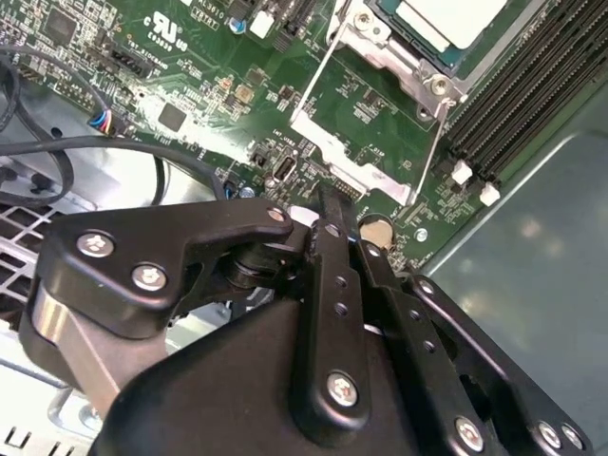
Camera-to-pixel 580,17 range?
~16.9 centimetres.
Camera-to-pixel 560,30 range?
~17.1 centimetres.
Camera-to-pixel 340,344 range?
~7.2 centimetres.
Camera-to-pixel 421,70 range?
~17.5 centimetres.
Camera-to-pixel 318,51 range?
~17.4 centimetres.
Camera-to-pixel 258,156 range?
~19.4 centimetres.
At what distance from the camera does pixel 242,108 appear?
~18.5 centimetres.
